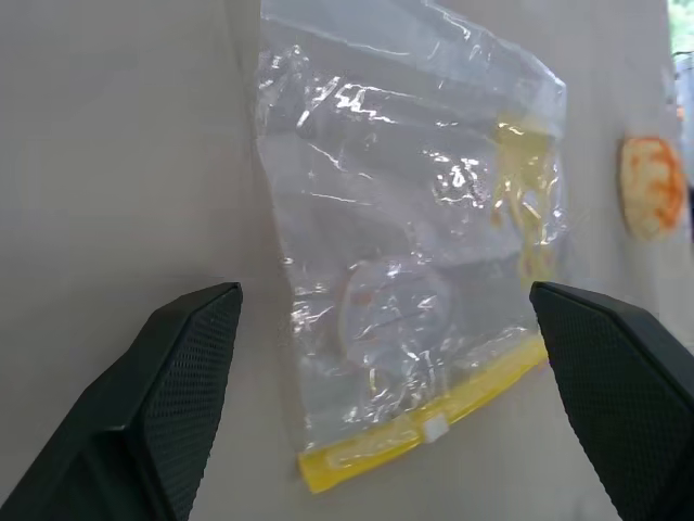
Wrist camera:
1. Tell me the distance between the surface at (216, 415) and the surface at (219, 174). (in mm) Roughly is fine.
52
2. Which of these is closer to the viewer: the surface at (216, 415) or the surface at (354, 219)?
surface at (216, 415)
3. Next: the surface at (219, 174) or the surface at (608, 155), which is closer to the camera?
surface at (219, 174)
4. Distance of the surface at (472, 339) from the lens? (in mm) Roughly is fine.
151
